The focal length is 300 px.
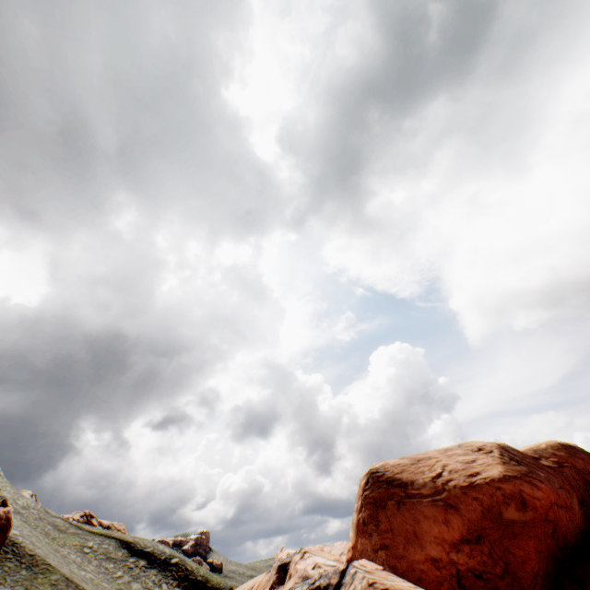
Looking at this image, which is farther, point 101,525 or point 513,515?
point 101,525

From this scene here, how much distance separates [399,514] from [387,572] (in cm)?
244

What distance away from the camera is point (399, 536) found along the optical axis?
14805mm

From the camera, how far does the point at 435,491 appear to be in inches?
609

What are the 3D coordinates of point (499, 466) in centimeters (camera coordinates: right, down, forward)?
(1113, 937, 1608)

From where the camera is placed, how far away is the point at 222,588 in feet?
143

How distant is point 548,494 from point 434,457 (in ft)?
17.9

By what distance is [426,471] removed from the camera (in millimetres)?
17094

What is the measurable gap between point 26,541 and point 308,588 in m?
34.4

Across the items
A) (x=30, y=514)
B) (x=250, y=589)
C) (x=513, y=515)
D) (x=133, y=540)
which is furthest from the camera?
(x=133, y=540)

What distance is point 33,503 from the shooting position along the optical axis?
156 ft

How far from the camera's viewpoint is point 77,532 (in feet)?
148

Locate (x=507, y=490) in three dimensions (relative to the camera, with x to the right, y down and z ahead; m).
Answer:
(10.34, 9.54, 14.36)

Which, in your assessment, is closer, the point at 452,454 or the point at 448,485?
the point at 448,485

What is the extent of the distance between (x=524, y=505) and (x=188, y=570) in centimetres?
5166

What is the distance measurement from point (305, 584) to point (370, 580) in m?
3.66

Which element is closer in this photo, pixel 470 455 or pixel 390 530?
pixel 390 530

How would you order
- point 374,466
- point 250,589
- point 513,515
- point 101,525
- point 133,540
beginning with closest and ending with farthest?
point 513,515 → point 374,466 → point 250,589 → point 133,540 → point 101,525

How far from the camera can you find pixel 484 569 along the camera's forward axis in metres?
13.4

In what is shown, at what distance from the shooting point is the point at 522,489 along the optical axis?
14.5 meters

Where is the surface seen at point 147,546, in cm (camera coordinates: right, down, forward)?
(-2395, 4066, 4775)

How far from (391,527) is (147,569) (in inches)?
1841

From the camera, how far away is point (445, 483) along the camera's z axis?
1569 centimetres
